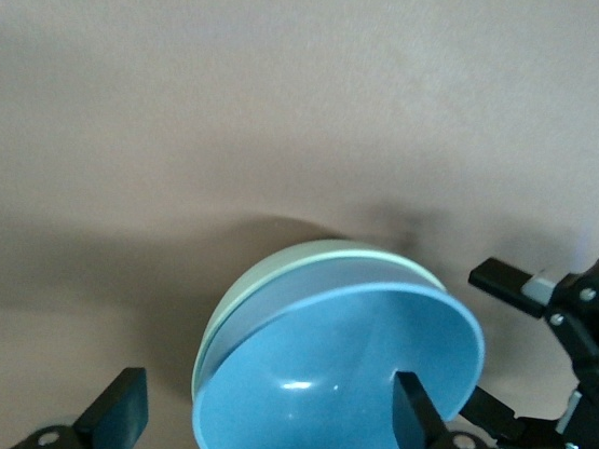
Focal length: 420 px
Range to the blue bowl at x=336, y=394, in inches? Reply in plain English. The distance between the lens and the blue bowl at x=336, y=394 is 9.7in.
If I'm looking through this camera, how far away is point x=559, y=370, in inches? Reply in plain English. Seen from the camera, point x=559, y=370 lies at a depth of 12.5in.
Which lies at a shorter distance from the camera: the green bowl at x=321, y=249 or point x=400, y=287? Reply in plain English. Of the green bowl at x=321, y=249 and point x=400, y=287, the one in front from the camera's view is point x=400, y=287.
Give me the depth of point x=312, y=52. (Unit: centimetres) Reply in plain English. In this image, the depth of point x=312, y=52 is roughly 19.5cm.
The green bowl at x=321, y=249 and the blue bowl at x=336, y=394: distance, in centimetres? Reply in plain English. Straight-line distance, the green bowl at x=321, y=249 to the blue bowl at x=336, y=394: 10.8cm.
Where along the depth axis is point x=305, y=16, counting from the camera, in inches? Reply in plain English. In this image, the depth of point x=305, y=16 is roughly 7.4in.
